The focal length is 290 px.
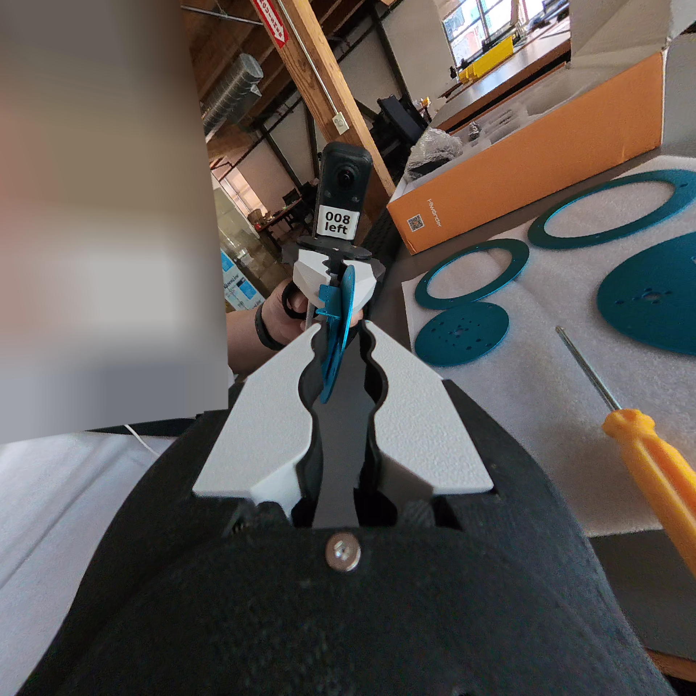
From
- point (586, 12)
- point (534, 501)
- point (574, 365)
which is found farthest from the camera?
point (586, 12)

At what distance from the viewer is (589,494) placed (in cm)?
12.8

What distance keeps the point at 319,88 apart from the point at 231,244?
5.605ft

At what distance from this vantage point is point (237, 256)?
3.262m

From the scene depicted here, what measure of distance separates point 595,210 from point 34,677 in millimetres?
407

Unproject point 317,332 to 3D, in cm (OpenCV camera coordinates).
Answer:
(-1.3, -0.6, 12.2)

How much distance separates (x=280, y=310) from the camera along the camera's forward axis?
0.285m

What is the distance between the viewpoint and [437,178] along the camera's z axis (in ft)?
1.227

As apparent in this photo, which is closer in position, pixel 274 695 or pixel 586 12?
pixel 274 695

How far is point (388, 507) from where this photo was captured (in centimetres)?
17.6

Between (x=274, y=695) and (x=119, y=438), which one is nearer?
(x=274, y=695)

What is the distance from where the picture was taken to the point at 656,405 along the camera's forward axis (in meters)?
0.139

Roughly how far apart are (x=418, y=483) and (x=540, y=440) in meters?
0.127

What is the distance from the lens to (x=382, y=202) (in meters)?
2.589

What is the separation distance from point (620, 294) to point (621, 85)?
0.250 metres

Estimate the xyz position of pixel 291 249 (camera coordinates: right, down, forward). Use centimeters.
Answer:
(-4.7, -8.3, 24.4)

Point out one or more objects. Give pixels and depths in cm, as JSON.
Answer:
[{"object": "bracket", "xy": [327, 301], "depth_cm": 16.4}, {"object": "disc", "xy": [337, 339], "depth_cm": 14.6}, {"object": "orange-handled screwdriver", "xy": [659, 463], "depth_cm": 11.1}, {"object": "open orange box", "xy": [527, 169], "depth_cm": 34.5}]

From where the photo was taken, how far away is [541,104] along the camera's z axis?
46.6cm
